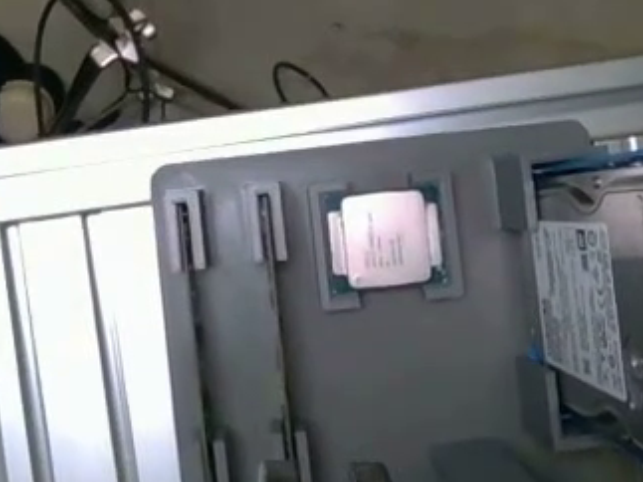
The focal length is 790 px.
Input: Find the depth of the spot at pixel <72, 30>.
Output: Approx. 1197 millimeters.
Input: Range to the spot at pixel <331, 8>?
Output: Approx. 1232 millimeters.
Input: Would the spot at pixel <353, 437> be more than 810 millimeters from the camera in this shot?
Output: No.
Input: Is the separation between the spot at pixel <114, 174> and the camera under 200 millimeters?
Output: No.
Input: what depth is the spot at pixel <22, 174> at
Output: Approx. 364 millimeters.
Input: Measure the spot at pixel <331, 8> to the spot at pixel <353, 437>, straight line.
Output: Approx. 977 millimeters.
Input: Compute the depth of the spot at pixel <138, 257> in camera coordinates.
Output: Approx. 368 millimeters.
Input: Compute the depth of the spot at pixel <397, 240> in camera coordinates.
Output: Approx. 357 millimeters.
